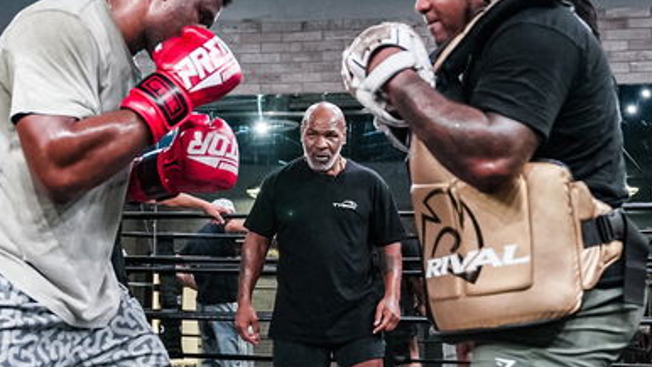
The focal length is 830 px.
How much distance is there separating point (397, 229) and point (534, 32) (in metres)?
2.35

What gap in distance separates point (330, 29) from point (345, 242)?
291 centimetres

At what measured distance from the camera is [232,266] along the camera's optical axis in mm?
5031

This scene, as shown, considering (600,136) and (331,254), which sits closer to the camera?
(600,136)

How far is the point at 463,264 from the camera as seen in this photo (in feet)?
5.10

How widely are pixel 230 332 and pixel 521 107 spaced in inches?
172

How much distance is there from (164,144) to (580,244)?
1.27 meters

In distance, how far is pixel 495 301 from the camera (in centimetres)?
151

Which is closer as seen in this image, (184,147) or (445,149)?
(445,149)

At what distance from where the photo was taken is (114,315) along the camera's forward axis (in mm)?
1910

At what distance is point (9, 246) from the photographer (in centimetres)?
170

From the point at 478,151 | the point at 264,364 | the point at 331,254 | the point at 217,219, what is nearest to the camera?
the point at 478,151

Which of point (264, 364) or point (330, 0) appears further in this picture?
point (264, 364)

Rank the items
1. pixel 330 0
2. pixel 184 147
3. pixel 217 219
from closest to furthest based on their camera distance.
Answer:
pixel 184 147
pixel 217 219
pixel 330 0

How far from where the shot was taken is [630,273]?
5.19ft

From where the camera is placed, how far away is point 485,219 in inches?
60.3

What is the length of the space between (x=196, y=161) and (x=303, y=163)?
5.70 ft

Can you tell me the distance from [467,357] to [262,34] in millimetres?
2764

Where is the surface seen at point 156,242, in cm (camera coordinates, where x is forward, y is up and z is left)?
(638, -46, 131)

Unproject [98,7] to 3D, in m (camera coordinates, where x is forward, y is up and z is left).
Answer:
(1.84, 0.40, 0.51)

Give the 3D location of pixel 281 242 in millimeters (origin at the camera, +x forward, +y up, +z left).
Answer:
(3740, -266, 203)

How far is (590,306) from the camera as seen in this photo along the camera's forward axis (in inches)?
60.9

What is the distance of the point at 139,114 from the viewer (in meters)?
1.61
